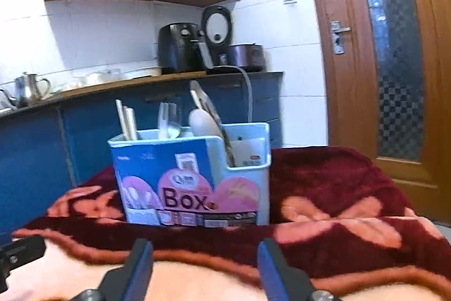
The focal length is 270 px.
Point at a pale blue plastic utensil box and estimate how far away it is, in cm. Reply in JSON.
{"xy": [179, 181], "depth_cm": 30.1}
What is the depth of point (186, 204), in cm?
31.4
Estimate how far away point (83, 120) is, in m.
0.733
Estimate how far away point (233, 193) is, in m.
0.301
